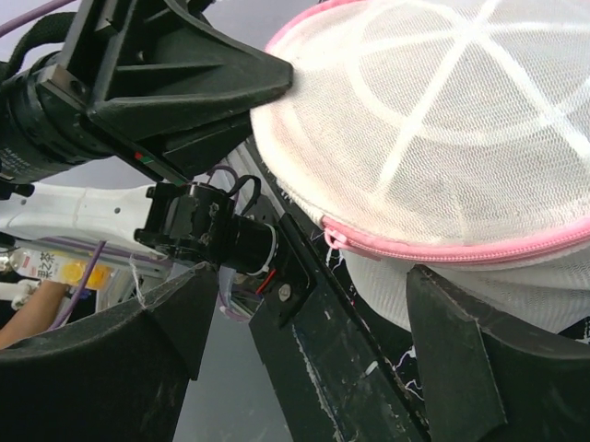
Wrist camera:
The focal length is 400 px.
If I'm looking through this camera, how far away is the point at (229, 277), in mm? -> ~555mm
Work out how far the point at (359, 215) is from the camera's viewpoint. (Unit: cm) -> ~12.9cm
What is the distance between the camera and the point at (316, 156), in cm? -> ~14.1cm
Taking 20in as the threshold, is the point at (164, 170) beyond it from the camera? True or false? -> false
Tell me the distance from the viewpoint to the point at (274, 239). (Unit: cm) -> ~46.8cm
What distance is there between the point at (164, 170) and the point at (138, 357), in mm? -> ~131mm
